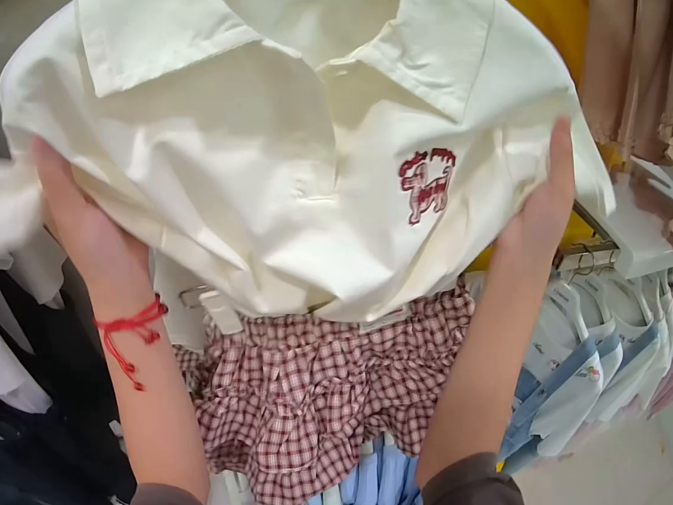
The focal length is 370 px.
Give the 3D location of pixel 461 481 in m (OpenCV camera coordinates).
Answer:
(0.119, 0.188, 0.263)

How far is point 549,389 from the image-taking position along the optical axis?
60.3cm

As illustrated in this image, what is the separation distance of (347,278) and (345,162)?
70 mm

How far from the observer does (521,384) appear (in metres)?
0.649

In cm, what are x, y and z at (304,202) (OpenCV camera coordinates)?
(-1.9, -3.0, 22.1)

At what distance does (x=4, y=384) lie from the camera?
0.704ft

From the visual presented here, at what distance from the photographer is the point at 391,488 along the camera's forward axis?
54.7 centimetres

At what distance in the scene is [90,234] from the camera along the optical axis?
169 mm

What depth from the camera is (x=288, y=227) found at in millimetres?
225

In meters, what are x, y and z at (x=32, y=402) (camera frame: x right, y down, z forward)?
(-0.379, 0.182, 0.320)

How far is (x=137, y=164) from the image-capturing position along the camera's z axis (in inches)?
6.28

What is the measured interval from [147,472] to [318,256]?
22.3 centimetres

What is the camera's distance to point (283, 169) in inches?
8.15

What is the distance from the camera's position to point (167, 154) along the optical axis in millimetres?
166
